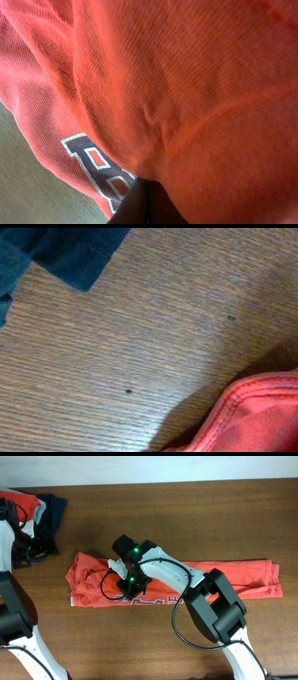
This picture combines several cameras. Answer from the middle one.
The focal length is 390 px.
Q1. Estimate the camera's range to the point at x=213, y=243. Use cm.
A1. 15.6 cm

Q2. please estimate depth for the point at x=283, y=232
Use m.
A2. 0.163 m

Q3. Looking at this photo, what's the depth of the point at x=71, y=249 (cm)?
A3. 9.7 cm

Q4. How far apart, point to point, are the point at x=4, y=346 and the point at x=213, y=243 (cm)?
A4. 9.0 cm

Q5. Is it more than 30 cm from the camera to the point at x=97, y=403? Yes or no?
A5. no

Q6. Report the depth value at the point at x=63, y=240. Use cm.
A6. 9.6 cm

